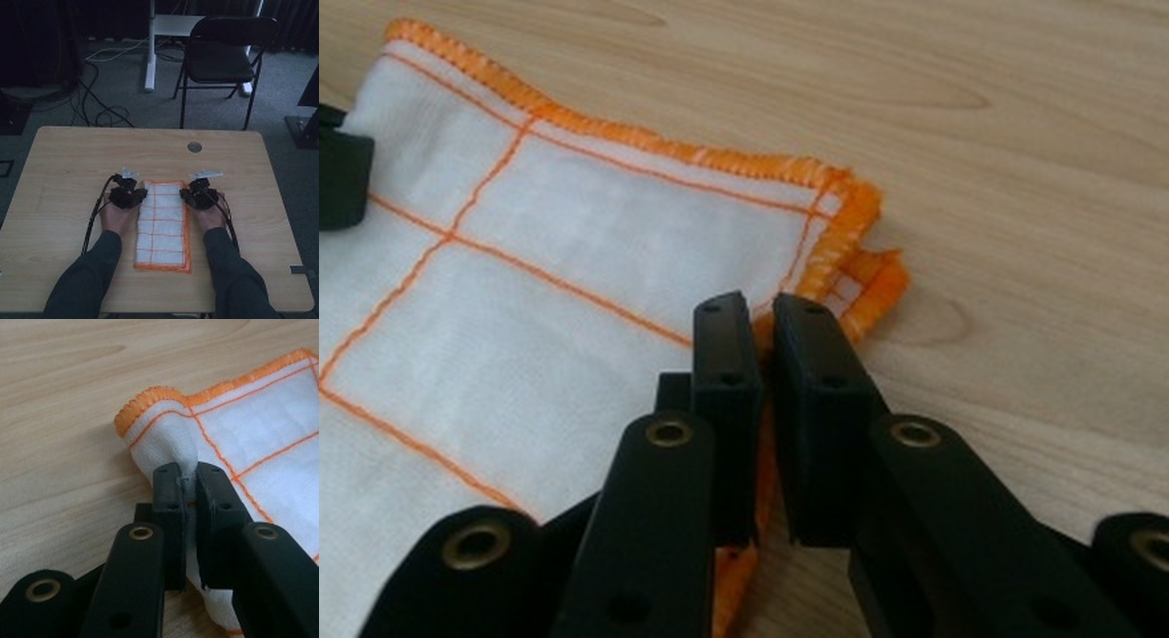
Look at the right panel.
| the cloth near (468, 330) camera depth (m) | 0.107 |
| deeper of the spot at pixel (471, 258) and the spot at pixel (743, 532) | spot at pixel (471, 258) |
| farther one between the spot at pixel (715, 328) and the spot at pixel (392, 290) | spot at pixel (392, 290) |
